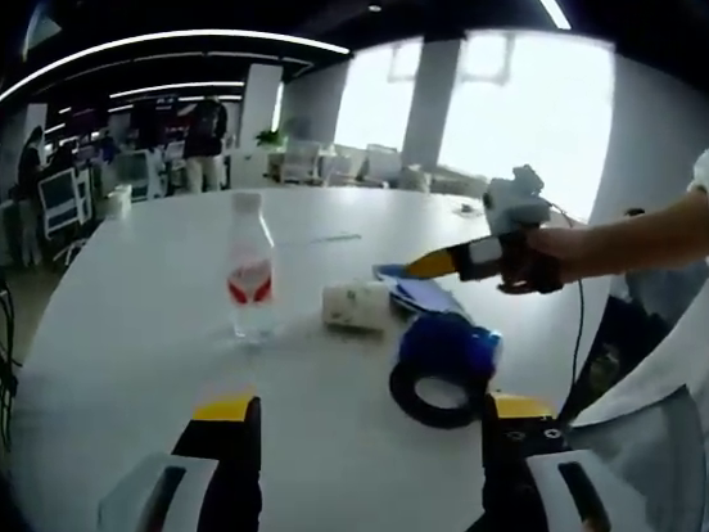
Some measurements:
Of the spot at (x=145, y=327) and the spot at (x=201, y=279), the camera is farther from the spot at (x=201, y=279).
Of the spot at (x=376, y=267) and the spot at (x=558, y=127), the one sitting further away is the spot at (x=558, y=127).
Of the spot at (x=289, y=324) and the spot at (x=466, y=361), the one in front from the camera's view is the spot at (x=466, y=361).
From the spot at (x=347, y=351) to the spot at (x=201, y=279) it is 279mm.
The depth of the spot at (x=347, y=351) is 321mm.
